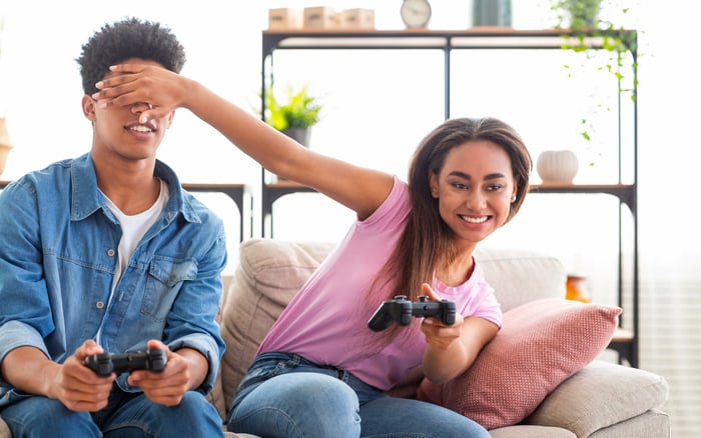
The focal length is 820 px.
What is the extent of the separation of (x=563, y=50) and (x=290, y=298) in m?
1.70

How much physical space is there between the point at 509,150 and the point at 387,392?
2.07 feet

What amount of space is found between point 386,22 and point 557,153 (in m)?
0.89

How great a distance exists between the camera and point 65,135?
328 cm

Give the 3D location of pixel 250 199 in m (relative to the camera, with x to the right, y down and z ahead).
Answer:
(-0.38, -0.07, 3.10)

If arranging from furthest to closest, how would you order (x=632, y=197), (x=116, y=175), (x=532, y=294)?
1. (x=632, y=197)
2. (x=532, y=294)
3. (x=116, y=175)

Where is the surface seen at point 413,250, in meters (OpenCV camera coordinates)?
(0.13, 0.07, 1.76)

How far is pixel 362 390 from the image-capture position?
69.4 inches

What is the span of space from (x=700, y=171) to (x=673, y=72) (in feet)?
1.32

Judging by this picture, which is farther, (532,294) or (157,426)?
(532,294)

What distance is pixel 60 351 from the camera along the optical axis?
5.06 feet

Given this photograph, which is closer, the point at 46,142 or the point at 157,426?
the point at 157,426

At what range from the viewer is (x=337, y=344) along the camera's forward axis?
5.73 ft

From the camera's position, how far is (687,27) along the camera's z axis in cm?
321

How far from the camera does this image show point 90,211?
63.2 inches

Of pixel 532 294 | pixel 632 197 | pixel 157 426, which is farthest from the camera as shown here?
pixel 632 197

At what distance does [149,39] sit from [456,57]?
1.83 meters

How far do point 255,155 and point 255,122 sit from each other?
7cm

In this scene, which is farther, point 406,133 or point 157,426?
point 406,133

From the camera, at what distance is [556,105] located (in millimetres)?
3273

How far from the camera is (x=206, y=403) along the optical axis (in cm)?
143

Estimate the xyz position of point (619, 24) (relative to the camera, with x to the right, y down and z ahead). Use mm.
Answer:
(949, -688, 2900)

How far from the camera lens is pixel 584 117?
3.13 m
